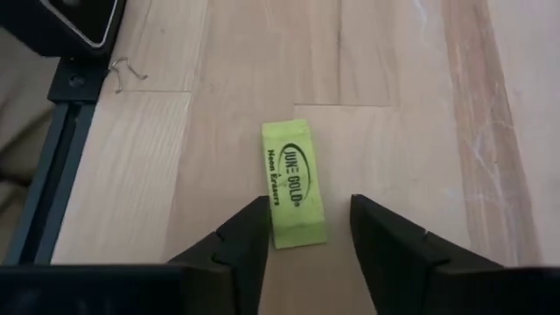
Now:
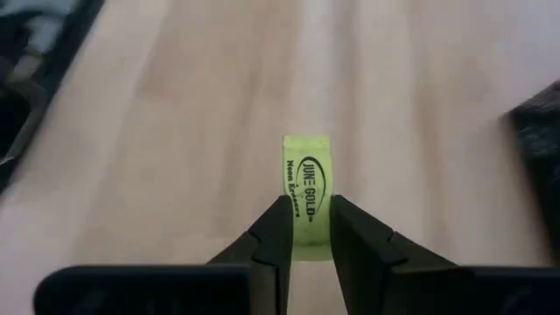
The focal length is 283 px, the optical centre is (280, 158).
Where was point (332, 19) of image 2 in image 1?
out of view
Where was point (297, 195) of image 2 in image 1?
moved
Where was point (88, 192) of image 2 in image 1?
[192, 55]
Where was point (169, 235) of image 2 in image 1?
[296, 92]
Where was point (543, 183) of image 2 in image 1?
out of view
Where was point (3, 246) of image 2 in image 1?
[115, 117]
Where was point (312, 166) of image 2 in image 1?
moved
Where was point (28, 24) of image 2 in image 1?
out of view
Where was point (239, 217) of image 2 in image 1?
[377, 65]
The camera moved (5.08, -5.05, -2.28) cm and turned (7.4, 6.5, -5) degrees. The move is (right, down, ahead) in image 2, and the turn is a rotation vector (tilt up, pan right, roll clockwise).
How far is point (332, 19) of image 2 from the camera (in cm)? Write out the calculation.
Match in image 1: out of view, so can't triangulate
Depth ≈ 21.1 cm
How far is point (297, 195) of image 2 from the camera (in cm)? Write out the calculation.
Match in image 1: it moved, so can't triangulate
Depth ≈ 10.4 cm
